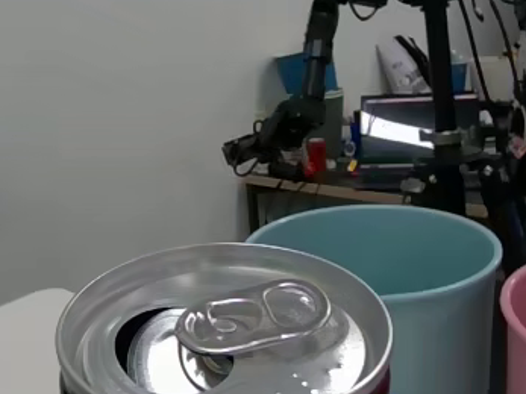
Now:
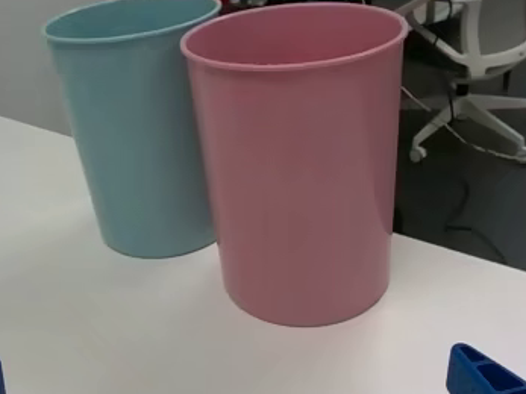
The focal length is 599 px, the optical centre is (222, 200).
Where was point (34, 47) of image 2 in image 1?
[124, 210]
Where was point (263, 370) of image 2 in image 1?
out of view
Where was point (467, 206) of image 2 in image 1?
out of view
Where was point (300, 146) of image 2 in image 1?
out of view
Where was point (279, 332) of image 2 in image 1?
out of view
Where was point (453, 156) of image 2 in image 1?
out of view
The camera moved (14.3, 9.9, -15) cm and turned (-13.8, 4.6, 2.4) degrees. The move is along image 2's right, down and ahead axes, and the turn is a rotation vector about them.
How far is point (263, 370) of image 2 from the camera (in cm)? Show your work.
Match in image 1: out of view, so can't triangulate
Depth ≈ 44.8 cm
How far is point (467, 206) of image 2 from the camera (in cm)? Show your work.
Match in image 1: out of view, so can't triangulate
Depth ≈ 210.9 cm
